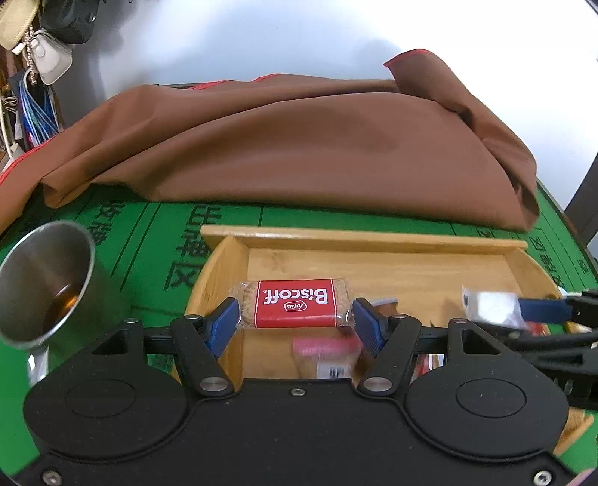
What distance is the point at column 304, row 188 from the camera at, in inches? approx. 11 in
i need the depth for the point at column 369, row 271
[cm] approx. 24 cm
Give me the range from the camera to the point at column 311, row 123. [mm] approx. 295 mm
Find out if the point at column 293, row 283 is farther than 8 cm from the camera yes
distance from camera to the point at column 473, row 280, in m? approx. 0.24 m
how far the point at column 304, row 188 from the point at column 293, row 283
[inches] approx. 6 in
